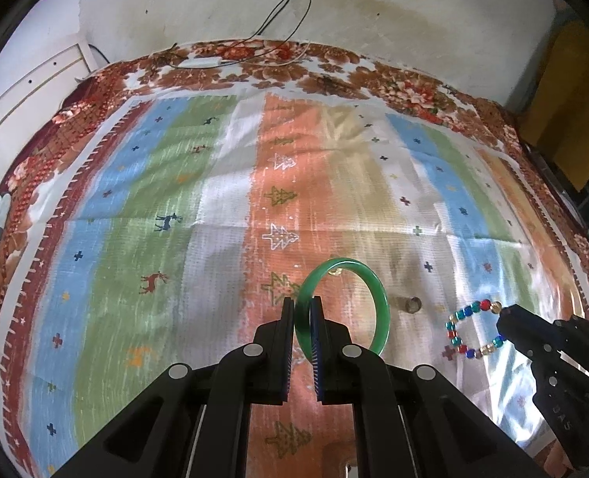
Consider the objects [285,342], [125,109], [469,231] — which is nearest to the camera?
[285,342]

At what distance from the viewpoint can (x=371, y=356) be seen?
71mm

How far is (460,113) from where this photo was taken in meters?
0.68

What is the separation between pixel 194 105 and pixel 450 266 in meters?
0.60

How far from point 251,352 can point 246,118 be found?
459 millimetres

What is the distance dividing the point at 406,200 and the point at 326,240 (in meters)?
0.16

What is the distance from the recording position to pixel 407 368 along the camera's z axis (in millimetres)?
207

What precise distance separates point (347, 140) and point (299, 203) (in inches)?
8.32

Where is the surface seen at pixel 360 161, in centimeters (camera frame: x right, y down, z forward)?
(11.5, -13.6, 39.7)

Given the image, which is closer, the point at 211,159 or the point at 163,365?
the point at 163,365

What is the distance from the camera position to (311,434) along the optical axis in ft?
0.54

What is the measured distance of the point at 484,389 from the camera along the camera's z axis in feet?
0.59

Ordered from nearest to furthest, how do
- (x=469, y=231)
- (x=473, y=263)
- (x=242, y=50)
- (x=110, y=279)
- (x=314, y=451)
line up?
(x=314, y=451) < (x=110, y=279) < (x=473, y=263) < (x=469, y=231) < (x=242, y=50)

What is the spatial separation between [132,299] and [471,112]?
1188 mm

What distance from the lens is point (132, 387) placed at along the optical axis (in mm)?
156

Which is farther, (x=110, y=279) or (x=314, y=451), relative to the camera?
(x=110, y=279)

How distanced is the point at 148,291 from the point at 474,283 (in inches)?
16.84

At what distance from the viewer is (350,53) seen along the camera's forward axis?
679 mm

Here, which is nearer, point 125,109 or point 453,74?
point 125,109

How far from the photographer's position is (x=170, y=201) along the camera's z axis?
291 millimetres

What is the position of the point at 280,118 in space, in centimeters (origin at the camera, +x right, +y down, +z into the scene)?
(-2.9, -24.3, 44.2)

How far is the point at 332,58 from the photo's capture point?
2.189 feet

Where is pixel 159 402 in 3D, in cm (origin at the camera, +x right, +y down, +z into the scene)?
(-3.8, 4.5, 4.8)
